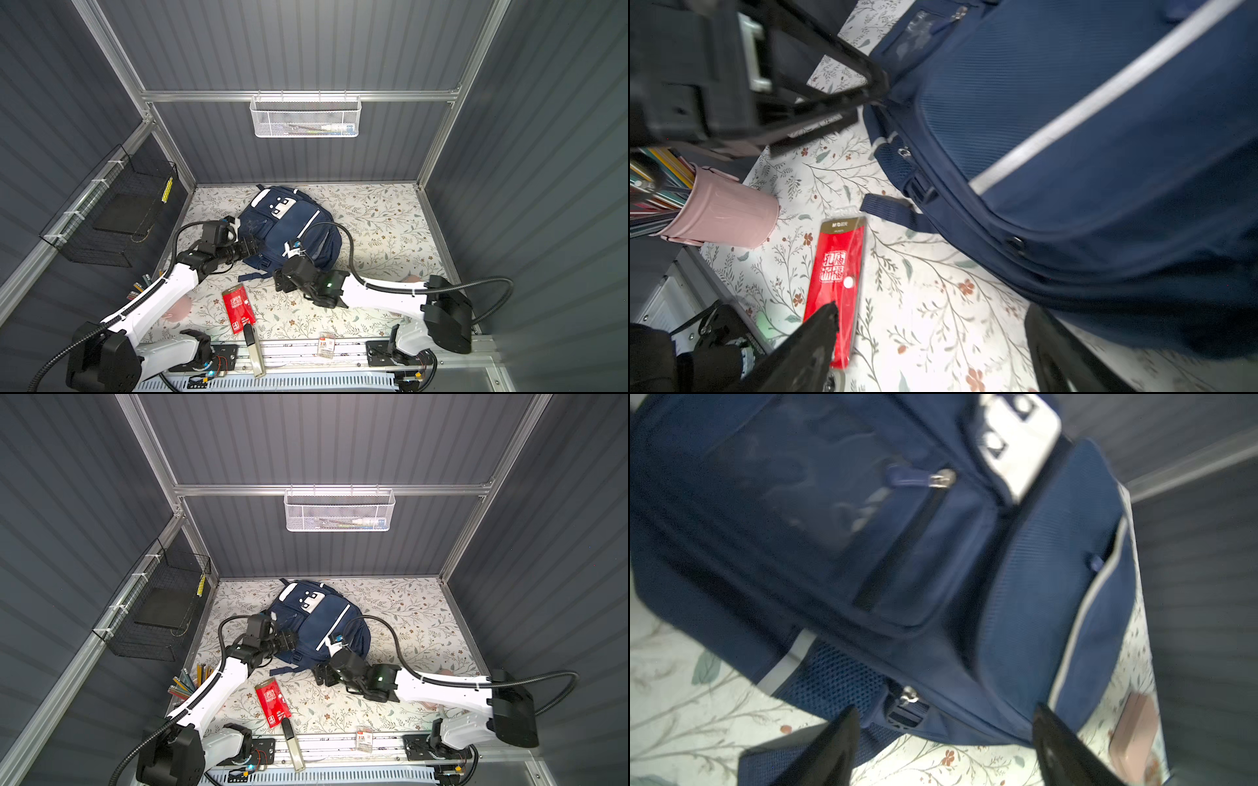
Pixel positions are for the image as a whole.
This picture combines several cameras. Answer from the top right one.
How far is the bag @ (1072, 135) displaced vertically from the end effector's aim, in the end effector frame? Answer: Up by 5.6 cm.
Could you tell me how far to the left or right the red packet @ (837, 271) is from the fingers? Answer: Left by 12.1 cm.
Which direction and how far sideways to align the fingertips with the bag @ (1072, 135)? Answer: Right by 8.3 cm.
Along the direction of approach, how far does the red packet @ (837, 271) lie ahead of the tips? Answer: 14.8 cm.
How far forward along the tool axis does the bag @ (1072, 135) sit relative to the gripper's fingertips? Answer: 6.6 cm.
